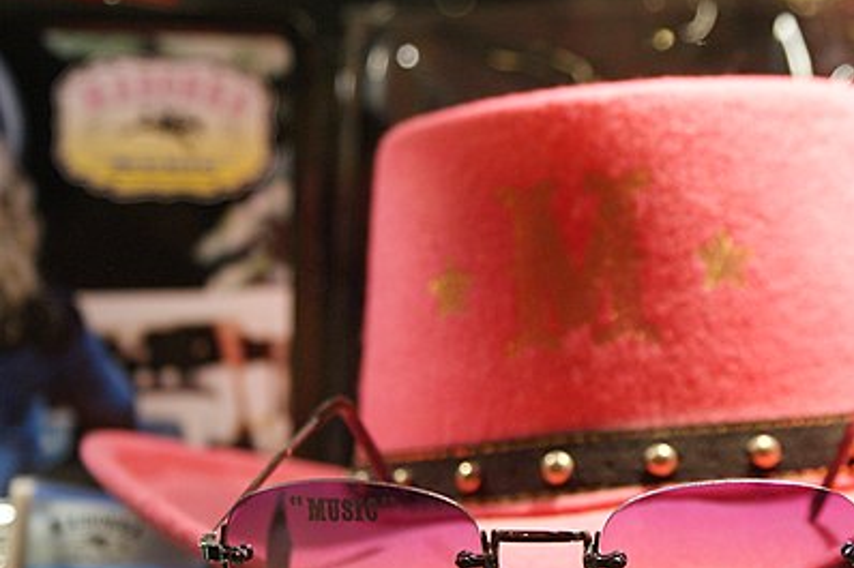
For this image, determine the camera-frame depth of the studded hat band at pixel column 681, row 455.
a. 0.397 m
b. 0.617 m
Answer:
b
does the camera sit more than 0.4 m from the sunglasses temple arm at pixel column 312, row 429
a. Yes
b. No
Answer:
a
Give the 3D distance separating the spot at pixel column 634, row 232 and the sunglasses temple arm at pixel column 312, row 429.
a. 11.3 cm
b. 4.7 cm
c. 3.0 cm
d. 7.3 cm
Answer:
a
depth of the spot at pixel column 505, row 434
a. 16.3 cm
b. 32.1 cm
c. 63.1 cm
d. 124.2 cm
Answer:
c
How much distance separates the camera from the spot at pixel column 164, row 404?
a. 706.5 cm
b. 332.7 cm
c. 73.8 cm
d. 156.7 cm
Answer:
c
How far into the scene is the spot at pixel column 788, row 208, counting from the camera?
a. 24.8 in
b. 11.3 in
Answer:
a
